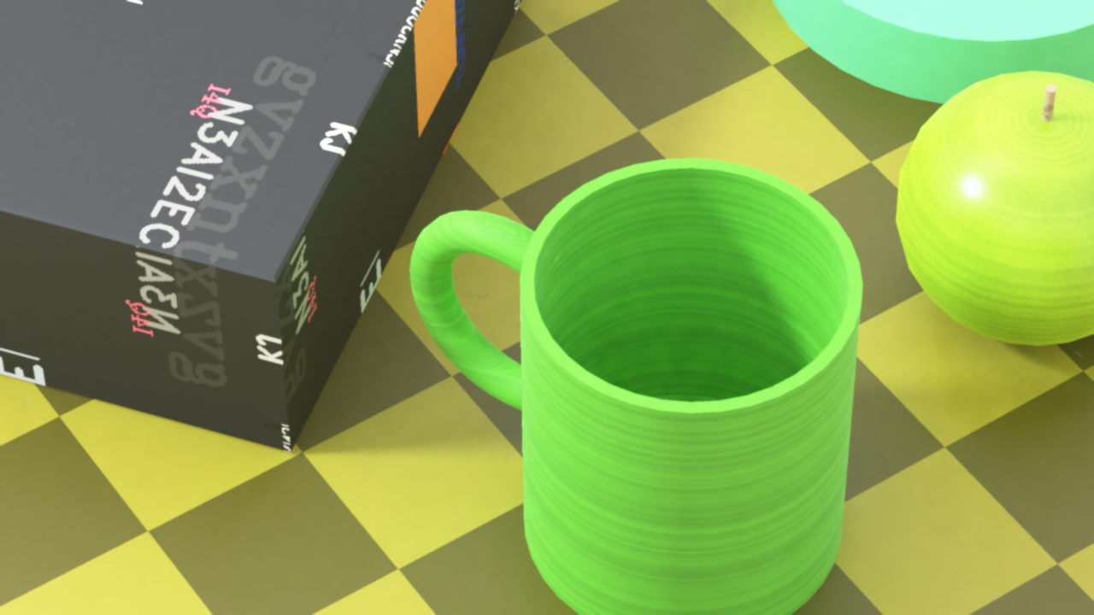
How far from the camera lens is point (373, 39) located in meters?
0.92

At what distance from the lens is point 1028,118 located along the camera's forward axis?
0.90 m

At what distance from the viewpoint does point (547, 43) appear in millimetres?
1010

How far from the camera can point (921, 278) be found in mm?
920

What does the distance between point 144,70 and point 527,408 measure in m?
0.14

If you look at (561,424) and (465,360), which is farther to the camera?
(465,360)

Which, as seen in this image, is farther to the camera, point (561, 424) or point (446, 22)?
point (446, 22)

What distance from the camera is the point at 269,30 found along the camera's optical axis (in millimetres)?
923

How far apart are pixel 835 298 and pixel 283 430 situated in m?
0.14

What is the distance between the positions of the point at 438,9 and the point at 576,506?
5.96 inches

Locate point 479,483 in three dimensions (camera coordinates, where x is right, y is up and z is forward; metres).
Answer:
(-0.016, -0.042, 0.910)

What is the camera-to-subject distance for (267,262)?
0.87m

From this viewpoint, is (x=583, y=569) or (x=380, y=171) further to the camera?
(x=380, y=171)

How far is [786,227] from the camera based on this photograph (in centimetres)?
86.6

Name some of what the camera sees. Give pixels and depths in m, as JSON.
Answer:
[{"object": "mug", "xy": [677, 327], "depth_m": 0.904}]

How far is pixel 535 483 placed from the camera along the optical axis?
2.855 ft

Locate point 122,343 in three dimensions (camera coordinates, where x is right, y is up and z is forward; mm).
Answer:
(-101, -9, 907)

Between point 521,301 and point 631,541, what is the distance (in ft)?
0.20
